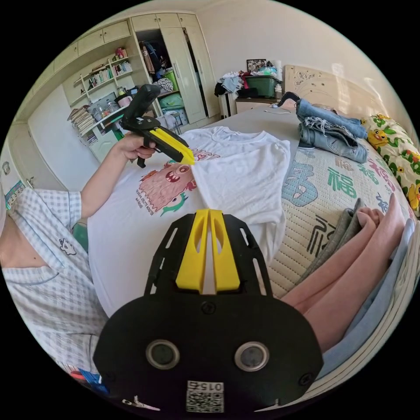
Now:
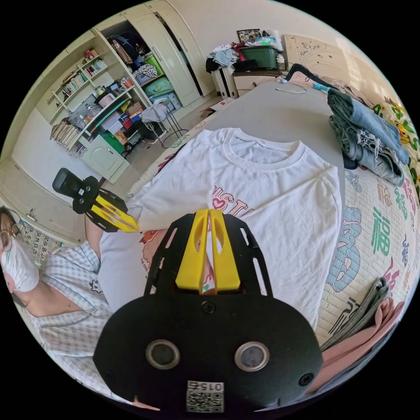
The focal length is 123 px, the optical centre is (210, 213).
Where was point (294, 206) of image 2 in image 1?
[250, 155]
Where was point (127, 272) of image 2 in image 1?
[118, 201]
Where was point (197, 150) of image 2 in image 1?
[194, 137]
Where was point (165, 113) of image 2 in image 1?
[174, 123]
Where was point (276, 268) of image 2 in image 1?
[235, 181]
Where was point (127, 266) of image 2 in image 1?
[120, 197]
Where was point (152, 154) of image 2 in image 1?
hidden
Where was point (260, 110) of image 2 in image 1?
[245, 121]
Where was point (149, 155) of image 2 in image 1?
hidden
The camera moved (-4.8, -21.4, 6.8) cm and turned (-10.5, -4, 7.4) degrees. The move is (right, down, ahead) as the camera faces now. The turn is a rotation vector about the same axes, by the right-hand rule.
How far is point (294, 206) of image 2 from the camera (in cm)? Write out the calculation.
Match in image 1: (250, 155)
Lens distortion: too large to triangulate
Depth by eye ≈ 19.6 cm
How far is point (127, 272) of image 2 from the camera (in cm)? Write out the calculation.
Match in image 1: (118, 201)
Lens distortion: too large to triangulate
Depth by eye ≈ 25.7 cm
